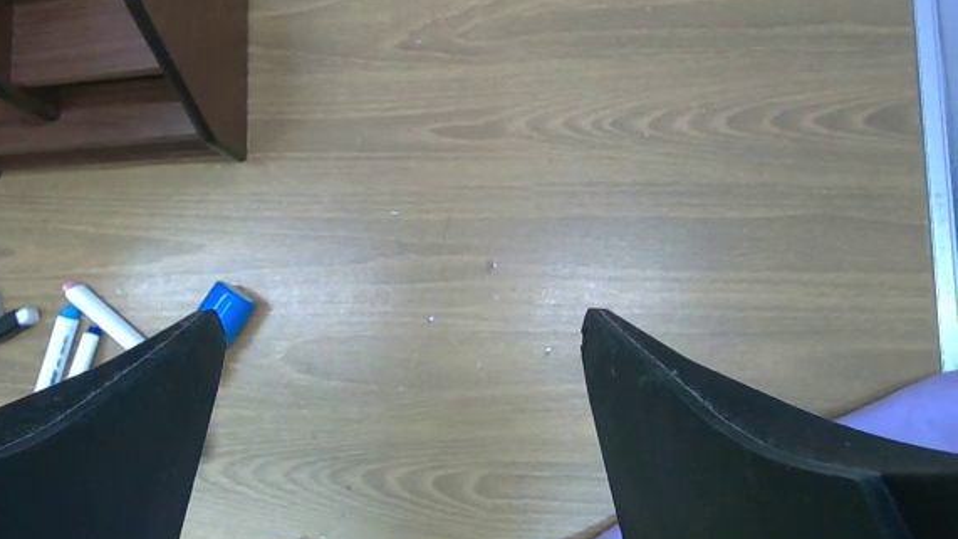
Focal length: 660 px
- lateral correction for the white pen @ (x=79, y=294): left
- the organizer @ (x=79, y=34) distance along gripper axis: 23.6 cm
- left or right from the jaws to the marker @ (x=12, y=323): left
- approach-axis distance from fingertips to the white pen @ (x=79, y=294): 16.1 cm
